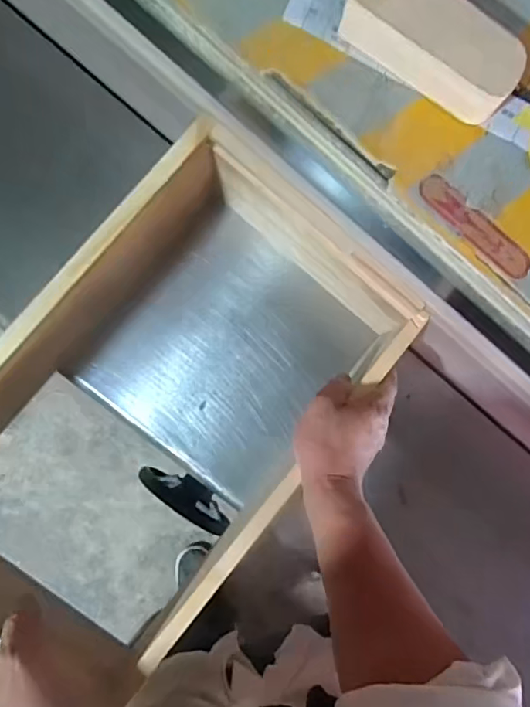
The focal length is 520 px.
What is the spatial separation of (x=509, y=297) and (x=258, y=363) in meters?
0.276

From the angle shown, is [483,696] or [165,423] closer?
[483,696]

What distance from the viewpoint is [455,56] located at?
0.353 metres

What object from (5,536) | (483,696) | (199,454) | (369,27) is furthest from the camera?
(5,536)

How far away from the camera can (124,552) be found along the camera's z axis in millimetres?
1318

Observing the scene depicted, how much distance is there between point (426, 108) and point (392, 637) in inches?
14.57

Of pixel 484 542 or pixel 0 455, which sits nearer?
pixel 484 542

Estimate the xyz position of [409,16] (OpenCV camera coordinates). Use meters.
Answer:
(0.094, -0.214, 0.352)

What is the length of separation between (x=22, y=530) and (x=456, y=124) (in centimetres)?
130.4

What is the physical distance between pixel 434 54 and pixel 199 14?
0.158 meters

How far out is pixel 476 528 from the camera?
0.561m

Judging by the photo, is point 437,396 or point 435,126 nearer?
point 435,126

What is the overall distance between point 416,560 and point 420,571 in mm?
13

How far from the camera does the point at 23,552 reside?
4.190 feet

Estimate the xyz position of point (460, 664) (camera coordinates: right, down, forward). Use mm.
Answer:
(121, 195, 295)

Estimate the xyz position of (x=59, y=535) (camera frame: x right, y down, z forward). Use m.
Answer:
(-0.509, 0.456, 1.304)

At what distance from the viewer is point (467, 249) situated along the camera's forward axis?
369 mm

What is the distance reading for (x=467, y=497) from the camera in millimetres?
565

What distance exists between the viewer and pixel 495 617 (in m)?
0.534

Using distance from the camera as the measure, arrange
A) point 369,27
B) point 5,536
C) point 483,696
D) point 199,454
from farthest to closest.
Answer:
1. point 5,536
2. point 199,454
3. point 369,27
4. point 483,696

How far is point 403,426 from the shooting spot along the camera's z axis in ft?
1.887

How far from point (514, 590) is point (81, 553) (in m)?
1.086

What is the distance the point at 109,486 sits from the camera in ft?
4.402
